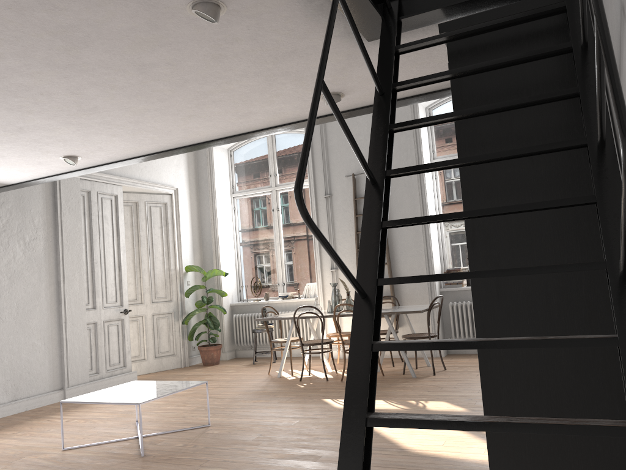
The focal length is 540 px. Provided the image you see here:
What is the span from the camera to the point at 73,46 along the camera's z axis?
272 cm

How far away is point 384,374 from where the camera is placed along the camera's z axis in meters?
6.68

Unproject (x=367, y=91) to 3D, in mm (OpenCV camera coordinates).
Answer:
(371, -1016, 3719)

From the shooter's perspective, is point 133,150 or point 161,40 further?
point 133,150

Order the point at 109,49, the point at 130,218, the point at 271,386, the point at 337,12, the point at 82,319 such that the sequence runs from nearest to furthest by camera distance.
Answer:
1. the point at 337,12
2. the point at 109,49
3. the point at 271,386
4. the point at 82,319
5. the point at 130,218

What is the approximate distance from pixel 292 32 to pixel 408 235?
5482 millimetres

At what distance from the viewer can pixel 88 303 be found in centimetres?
719

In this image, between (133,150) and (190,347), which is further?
(190,347)

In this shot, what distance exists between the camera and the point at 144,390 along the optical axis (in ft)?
15.1

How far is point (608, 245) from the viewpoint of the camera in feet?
5.42

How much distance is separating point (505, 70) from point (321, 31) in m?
0.93

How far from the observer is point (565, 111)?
2.36 meters

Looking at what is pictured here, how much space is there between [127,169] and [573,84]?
690cm

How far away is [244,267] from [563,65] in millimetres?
7801

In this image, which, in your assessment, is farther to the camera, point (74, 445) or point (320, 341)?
point (320, 341)

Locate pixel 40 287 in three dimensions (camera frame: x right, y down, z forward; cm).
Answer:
(-327, 57, 652)

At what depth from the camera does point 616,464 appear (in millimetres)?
2231

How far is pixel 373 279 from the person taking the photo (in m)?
1.94

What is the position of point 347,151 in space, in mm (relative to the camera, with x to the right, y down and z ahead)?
(535, -1365, 8396)

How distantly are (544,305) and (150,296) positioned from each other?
7093 mm

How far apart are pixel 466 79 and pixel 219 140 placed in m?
2.54

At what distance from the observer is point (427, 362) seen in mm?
6972

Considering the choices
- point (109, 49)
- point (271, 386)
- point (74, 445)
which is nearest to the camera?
point (109, 49)
